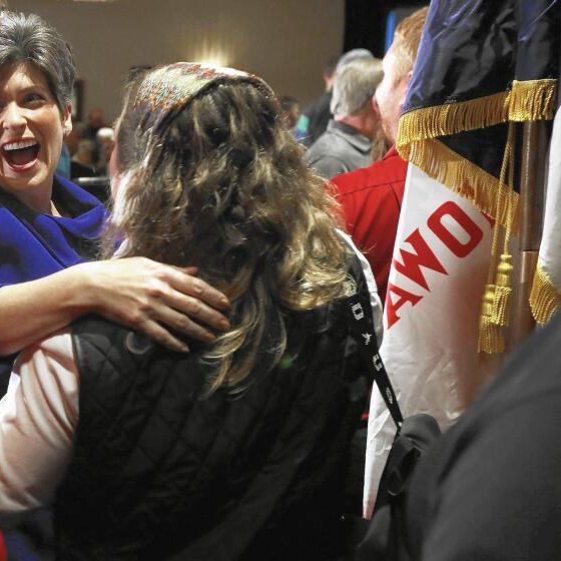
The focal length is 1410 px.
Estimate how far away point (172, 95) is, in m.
1.444
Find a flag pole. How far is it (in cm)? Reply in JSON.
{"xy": [529, 225], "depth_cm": 181.4}
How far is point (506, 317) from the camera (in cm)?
185.3
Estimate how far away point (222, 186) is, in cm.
144.9
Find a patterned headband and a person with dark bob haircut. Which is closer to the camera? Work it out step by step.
Patterned headband: pixel (180, 90), depth ≈ 144.4 cm
Person with dark bob haircut: pixel (51, 213), depth ≈ 194.9 cm
Depths: 144.4 < 194.9
Closer: patterned headband
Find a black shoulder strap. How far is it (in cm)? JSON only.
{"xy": [371, 344], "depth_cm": 150.1}
